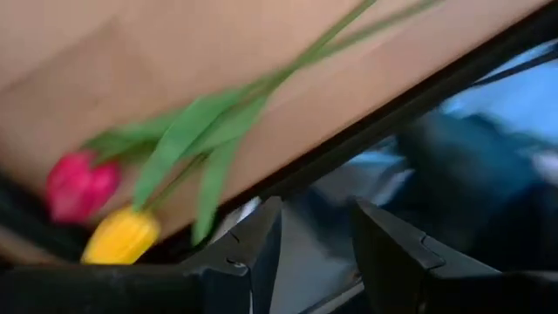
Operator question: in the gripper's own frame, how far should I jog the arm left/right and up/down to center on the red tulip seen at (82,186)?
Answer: 15.7 cm to the left, then 3.3 cm down
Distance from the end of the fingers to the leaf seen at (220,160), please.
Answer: 14.1 cm
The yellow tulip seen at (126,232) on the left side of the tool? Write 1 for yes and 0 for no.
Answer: 1
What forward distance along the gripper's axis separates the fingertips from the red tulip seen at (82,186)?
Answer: 9.1 cm
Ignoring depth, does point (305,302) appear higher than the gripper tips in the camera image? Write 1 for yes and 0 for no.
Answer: 0
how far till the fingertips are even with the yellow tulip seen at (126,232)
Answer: 9.4 cm
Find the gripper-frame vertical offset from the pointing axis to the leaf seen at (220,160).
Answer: 2.5 cm down
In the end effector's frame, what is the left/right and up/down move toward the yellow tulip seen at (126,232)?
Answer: 13.4 cm to the left, then 7.5 cm down
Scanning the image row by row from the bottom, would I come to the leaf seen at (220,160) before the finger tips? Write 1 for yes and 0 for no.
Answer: 0
